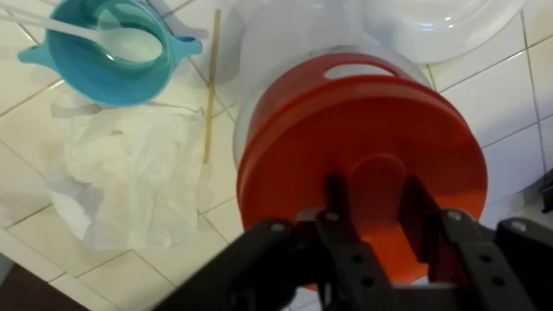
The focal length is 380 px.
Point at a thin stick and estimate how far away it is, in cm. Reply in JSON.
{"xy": [218, 11], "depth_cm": 36.8}
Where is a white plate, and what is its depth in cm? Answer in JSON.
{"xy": [437, 12], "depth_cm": 39.0}
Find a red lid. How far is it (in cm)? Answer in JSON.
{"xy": [368, 129], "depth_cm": 16.0}
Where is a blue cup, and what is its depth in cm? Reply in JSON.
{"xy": [120, 83], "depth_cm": 35.5}
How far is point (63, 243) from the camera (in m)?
0.495
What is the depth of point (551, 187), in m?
0.536
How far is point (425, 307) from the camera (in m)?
0.089
